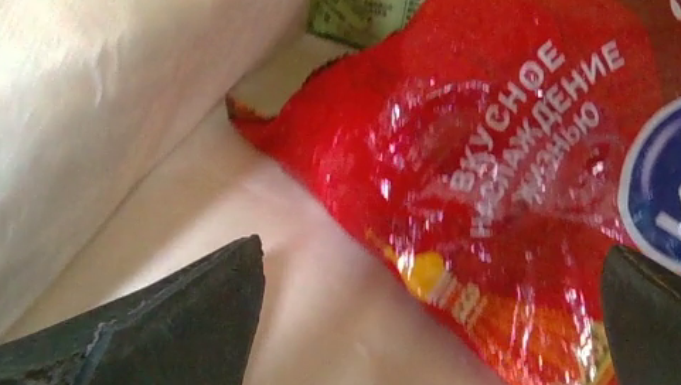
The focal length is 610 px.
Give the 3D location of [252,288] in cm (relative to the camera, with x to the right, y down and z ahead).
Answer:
(-2.0, 2.3, 15.0)

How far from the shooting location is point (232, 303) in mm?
134

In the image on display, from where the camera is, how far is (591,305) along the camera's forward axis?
163 millimetres

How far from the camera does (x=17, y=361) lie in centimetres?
8.3

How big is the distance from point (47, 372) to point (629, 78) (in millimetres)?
160

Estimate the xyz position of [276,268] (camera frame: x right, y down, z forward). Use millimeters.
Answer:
(-23, 28, 235)

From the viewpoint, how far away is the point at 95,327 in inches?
3.84

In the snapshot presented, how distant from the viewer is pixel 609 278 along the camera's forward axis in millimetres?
133

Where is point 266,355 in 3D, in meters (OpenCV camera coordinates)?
(-0.025, 0.058, 0.224)

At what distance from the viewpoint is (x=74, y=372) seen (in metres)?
0.081

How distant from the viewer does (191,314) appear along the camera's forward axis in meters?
0.114

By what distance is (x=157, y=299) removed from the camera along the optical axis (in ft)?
0.358

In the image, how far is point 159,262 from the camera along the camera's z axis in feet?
0.779
